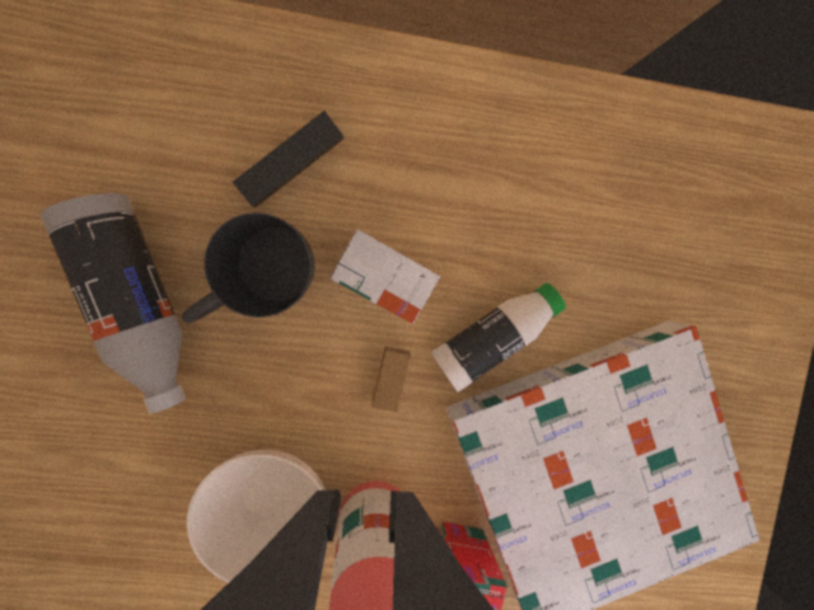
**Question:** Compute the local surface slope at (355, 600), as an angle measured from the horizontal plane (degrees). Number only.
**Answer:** 62

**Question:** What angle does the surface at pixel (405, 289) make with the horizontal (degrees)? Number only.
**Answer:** 0

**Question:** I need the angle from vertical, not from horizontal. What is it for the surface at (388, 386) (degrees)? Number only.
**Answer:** 90

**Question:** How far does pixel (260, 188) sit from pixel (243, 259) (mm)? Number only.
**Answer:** 65

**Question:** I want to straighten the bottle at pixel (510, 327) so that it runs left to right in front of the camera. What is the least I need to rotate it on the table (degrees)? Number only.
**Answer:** 34

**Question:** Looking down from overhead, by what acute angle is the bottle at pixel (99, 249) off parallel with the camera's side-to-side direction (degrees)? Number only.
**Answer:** 71

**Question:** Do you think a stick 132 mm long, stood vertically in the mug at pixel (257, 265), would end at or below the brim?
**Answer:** No

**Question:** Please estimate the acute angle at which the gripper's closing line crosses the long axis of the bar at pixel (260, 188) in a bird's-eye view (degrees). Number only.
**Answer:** 39

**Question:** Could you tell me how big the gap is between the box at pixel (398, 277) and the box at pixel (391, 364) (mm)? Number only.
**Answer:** 29

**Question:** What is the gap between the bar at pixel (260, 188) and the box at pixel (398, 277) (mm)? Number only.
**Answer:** 72

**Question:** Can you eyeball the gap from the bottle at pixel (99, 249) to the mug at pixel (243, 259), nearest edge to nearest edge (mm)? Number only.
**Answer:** 14

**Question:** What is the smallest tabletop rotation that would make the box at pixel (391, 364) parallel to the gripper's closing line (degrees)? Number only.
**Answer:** 78

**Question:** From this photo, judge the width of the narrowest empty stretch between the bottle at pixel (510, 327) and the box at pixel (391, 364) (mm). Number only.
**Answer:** 18

